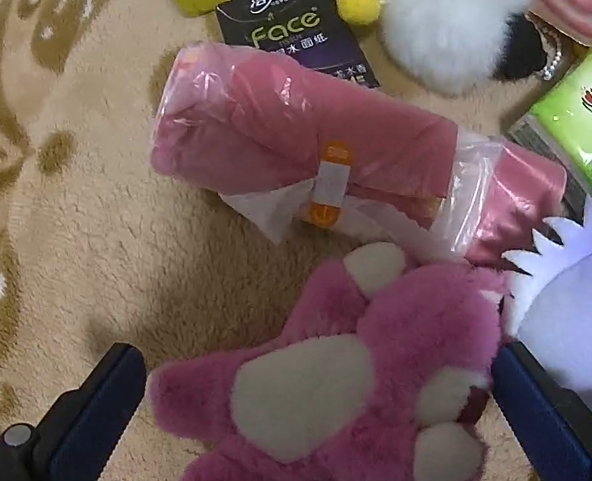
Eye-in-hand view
The image puts the black tissue pack located at (296, 28) at a depth of 0.138 m.
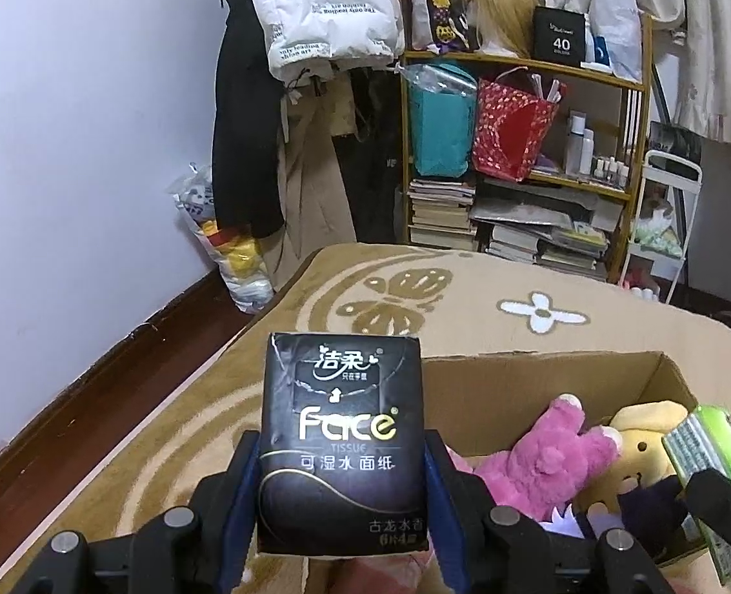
The image puts the black tissue pack located at (344, 443) at a depth of 0.100 m.
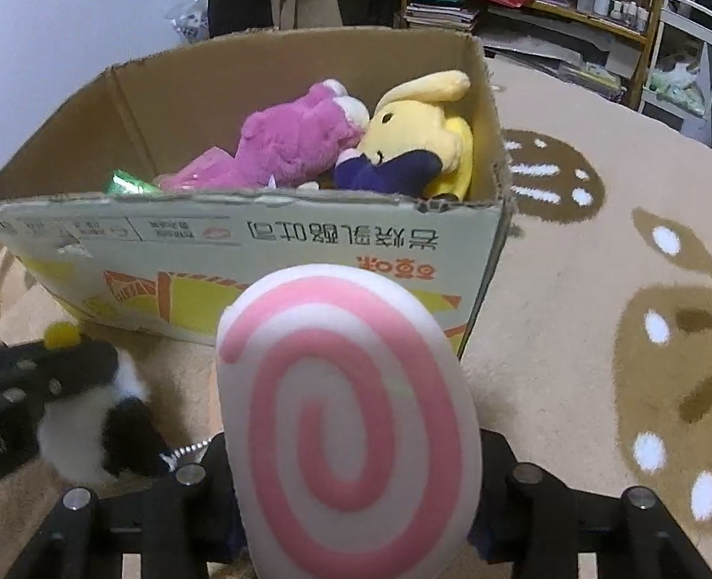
The image puts the box located at (244, 241) at a depth of 0.124 m.
